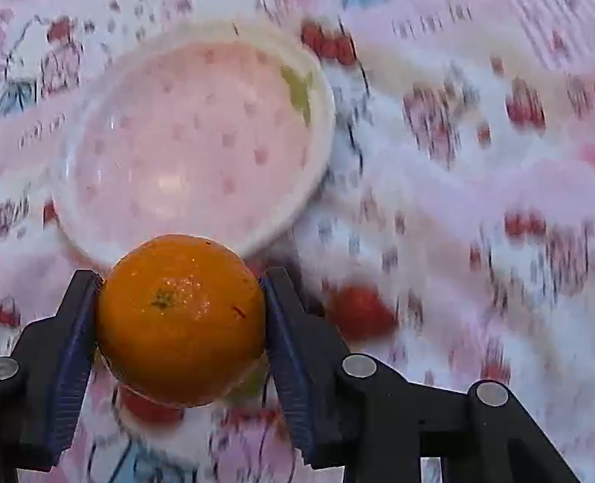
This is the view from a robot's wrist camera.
* **straight-line distance the surface at (271, 396) to the surface at (546, 296):** 145 mm
* **camera range to the surface at (200, 317):** 96 mm
* **the surface at (260, 48) depth from viewpoint:** 306 mm
* **camera-to-surface at (271, 396) distance:** 226 mm
* **Euclidean distance the surface at (260, 48) to the surface at (491, 46):** 164 mm
* **camera proximity the surface at (468, 310) vs the surface at (429, 21):** the surface at (468, 310)
